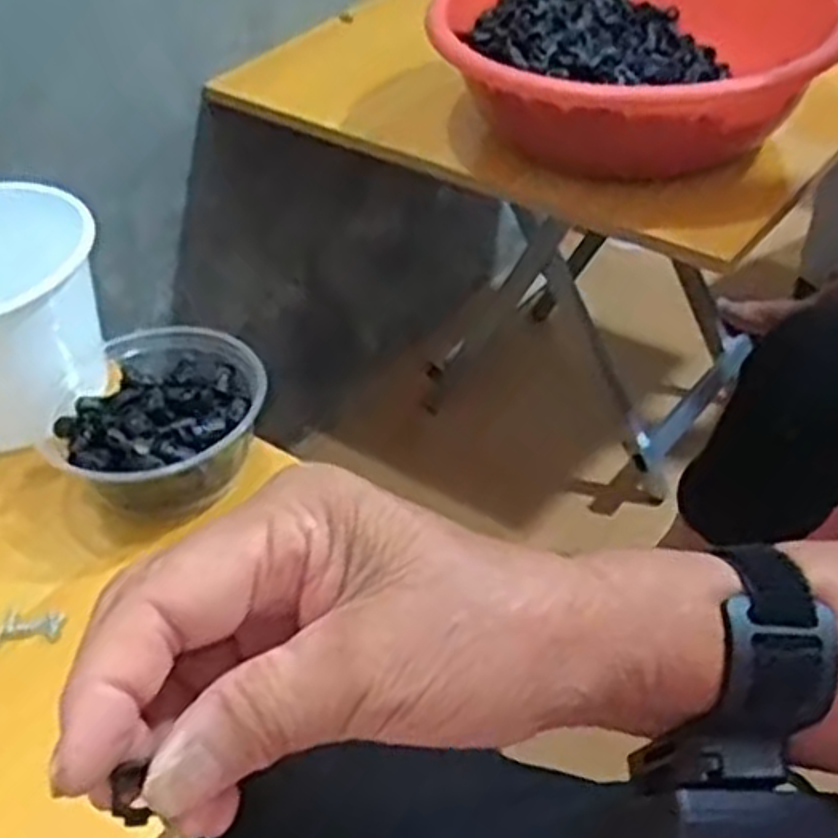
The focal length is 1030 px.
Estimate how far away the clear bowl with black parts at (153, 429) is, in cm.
63.1
